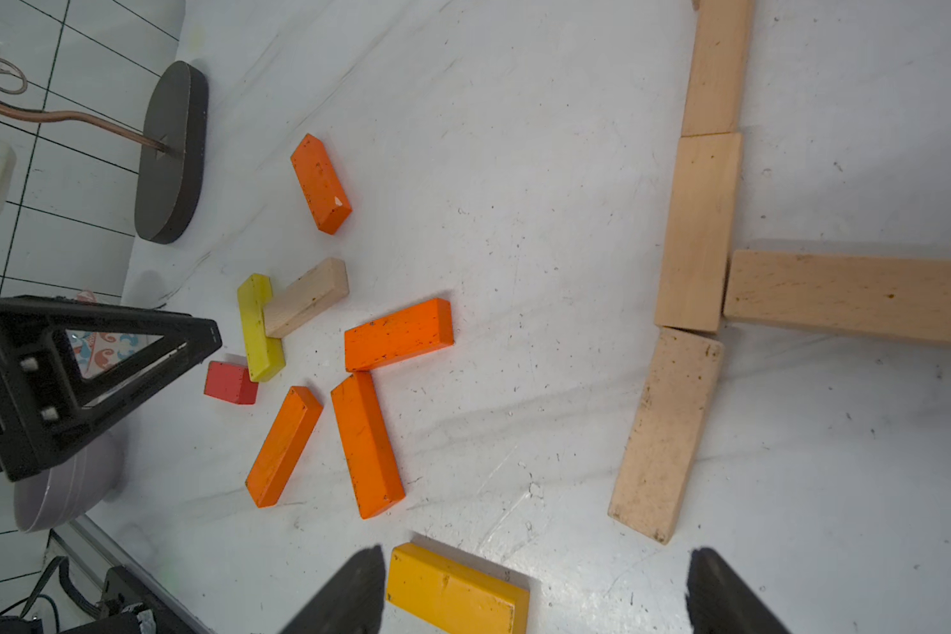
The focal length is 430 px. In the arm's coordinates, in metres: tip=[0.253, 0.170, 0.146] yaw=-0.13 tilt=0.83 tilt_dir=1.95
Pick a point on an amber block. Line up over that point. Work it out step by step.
Amber block: at (460, 597)
Spot straight below the gripper: (656, 504)
Offset right in the image ≈ -0.109 m
Offset up in the image ≈ -0.054 m
Image right, in the arm's axes = (cos(yaw), sin(yaw)) = (cos(-0.13), sin(-0.13)) = (0.992, -0.130)
Image up, in the arm's axes = (-sin(yaw), cos(yaw)) = (0.130, 0.992)
Move = offset right · image right + offset up · image up = -0.109 · (0.992, -0.130) + (-0.054) · (0.130, 0.992) = (-0.115, -0.039) m
New position = tip + move = (0.253, 0.170) + (-0.115, -0.039) = (0.138, 0.131) m
Length of the move = √((-0.115)² + (-0.039)²) = 0.121 m
Lined up before moving (within 0.02 m)? 0.121 ≥ 0.02, so no
